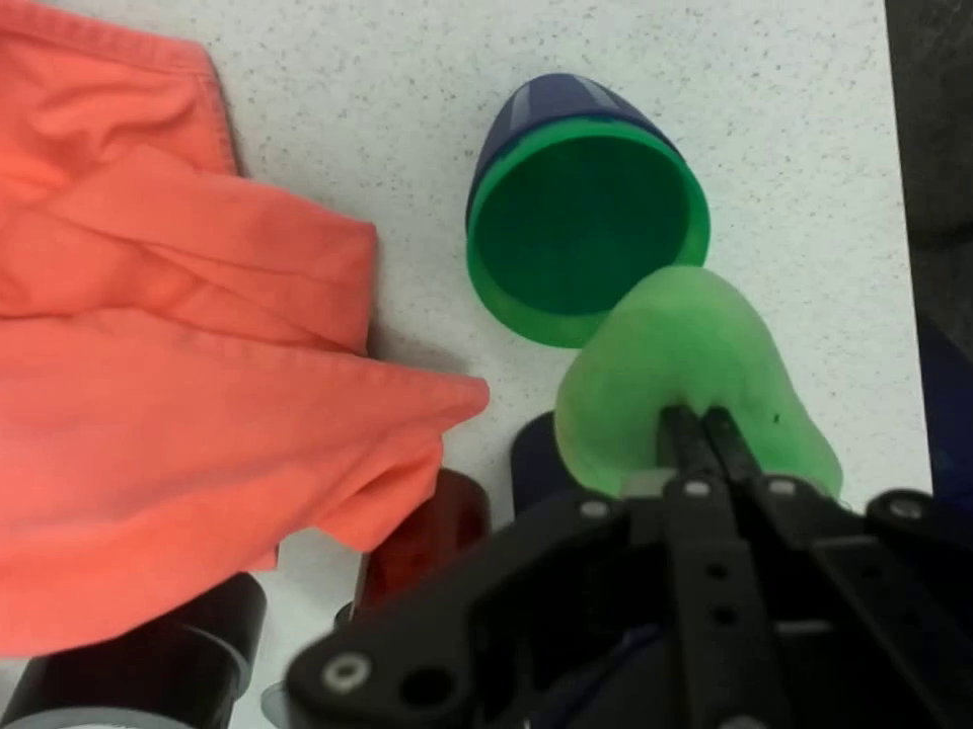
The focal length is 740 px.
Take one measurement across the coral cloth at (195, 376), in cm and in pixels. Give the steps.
Real span ≈ 22.4 cm
Opposite edges: (195, 44), (195, 596)
Span in the image = 596 - 44 = 552 px
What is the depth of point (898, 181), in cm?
33.9
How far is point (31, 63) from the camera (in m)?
0.25
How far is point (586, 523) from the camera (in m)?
0.12
